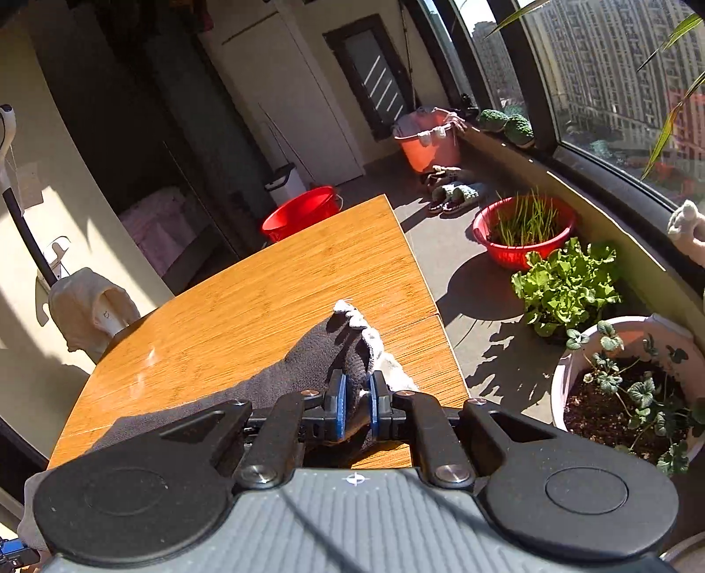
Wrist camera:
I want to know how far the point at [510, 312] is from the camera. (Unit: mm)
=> 891
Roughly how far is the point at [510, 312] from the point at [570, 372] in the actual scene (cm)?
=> 34.7
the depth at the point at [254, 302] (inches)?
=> 14.6
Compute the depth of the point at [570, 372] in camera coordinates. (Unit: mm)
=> 564
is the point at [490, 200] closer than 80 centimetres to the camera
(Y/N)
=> N
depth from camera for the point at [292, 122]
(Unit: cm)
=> 222.0
